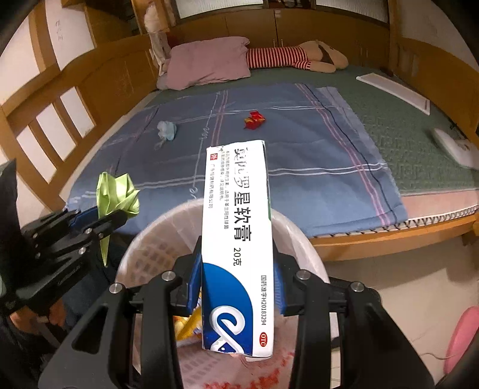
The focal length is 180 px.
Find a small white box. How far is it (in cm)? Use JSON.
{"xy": [236, 243], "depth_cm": 9.7}
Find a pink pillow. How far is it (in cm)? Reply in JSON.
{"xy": [218, 59], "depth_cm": 85.5}
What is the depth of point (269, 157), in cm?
40.7
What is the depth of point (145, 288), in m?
0.067
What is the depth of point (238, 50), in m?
0.873
